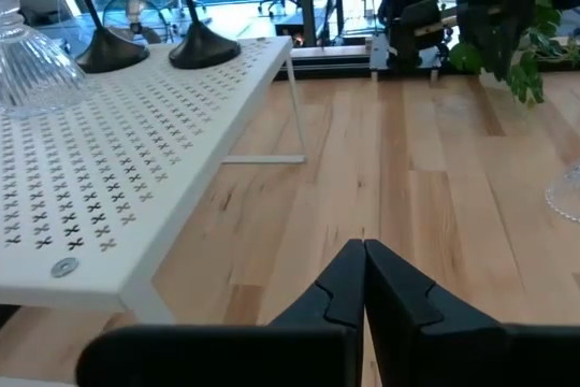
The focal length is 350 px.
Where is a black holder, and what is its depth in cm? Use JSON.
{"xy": [205, 49], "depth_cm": 32.3}
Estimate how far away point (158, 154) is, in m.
0.21
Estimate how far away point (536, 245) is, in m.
0.33
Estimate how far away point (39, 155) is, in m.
0.22
